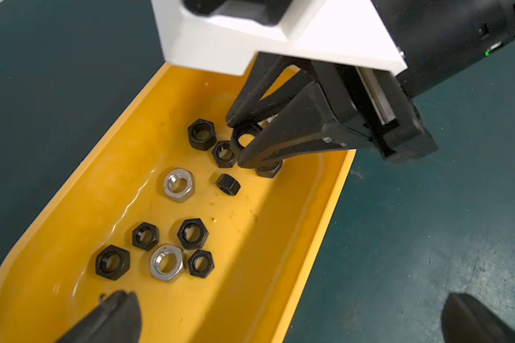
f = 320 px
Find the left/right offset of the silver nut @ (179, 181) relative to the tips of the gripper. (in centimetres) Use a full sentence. With respect to the gripper tips, the lateral displacement of the silver nut @ (179, 181) is 9.6 cm left.
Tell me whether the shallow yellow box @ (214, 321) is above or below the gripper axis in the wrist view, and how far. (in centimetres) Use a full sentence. Viewed through the wrist-mounted camera, the shallow yellow box is displaced vertically from the gripper's boresight by 13.6 cm down.
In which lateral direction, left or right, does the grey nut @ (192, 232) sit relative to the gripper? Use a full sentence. To center on the grey nut @ (192, 232), the arm must translate left.
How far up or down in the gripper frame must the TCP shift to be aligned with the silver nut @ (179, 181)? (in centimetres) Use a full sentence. For the arm to point straight at the silver nut @ (179, 181), its up/down shift in the end effector's frame is 7.6 cm down.
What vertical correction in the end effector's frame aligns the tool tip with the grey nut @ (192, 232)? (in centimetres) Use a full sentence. For the arm to point straight at the grey nut @ (192, 232), its up/down shift in the gripper's own frame is 9.9 cm down.
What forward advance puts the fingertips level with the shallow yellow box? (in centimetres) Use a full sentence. The gripper's remaining advance to be level with the shallow yellow box is 8.9 cm.
